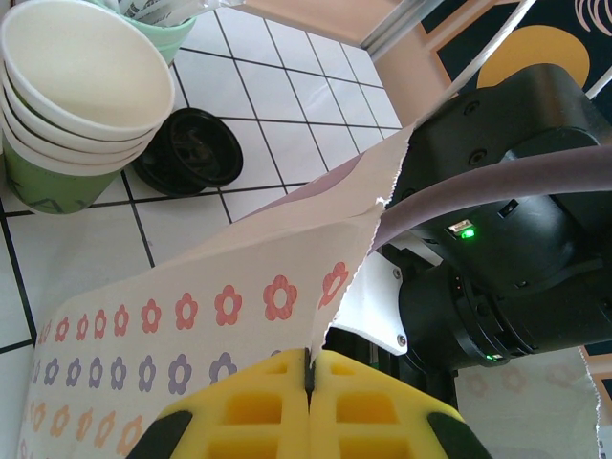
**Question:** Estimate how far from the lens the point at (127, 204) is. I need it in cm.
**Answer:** Roughly 35.6 cm.

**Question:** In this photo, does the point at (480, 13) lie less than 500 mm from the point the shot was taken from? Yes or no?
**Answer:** No.

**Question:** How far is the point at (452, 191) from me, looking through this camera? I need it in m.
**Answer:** Roughly 0.091 m.

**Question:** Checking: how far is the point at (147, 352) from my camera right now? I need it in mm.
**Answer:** Roughly 157 mm.

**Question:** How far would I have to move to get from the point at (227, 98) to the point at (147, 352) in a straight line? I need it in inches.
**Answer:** Roughly 16.0 in.

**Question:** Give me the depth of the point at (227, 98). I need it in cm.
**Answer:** Roughly 49.3 cm.

